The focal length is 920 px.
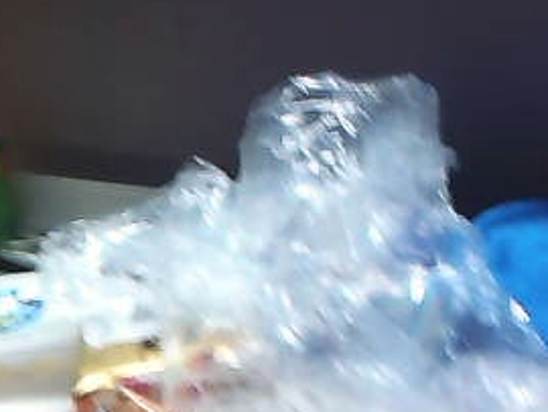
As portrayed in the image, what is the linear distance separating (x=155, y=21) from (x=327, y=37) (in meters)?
0.166

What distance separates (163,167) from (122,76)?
0.099 metres

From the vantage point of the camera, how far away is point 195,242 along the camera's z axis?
616 millimetres

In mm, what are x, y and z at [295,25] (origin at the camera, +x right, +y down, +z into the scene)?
(18, -154, 779)

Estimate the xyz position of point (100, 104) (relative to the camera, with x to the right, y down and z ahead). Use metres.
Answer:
(-0.169, -0.099, 0.898)

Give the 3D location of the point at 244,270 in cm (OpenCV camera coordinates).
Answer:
(-1.9, 4.1, 60.1)

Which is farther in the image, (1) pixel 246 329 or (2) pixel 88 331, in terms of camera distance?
(2) pixel 88 331

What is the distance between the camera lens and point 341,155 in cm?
55.1

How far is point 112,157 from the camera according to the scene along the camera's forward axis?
3.030 feet

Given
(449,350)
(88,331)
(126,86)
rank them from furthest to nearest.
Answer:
(126,86)
(88,331)
(449,350)

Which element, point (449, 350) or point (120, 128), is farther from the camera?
point (120, 128)

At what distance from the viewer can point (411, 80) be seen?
596 mm

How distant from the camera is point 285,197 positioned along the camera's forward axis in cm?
57.0

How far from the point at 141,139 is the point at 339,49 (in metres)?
0.234

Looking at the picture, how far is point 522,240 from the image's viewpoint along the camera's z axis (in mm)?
680

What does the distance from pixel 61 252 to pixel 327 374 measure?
10.78 inches

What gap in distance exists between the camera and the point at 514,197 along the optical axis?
30.71 inches

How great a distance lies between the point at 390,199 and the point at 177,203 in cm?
15.5

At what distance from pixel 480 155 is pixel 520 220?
0.081 meters

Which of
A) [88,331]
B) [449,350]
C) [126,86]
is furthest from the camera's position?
[126,86]

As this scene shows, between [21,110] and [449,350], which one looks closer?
[449,350]

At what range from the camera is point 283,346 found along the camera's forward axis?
1.769ft

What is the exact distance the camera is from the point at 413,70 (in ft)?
2.494
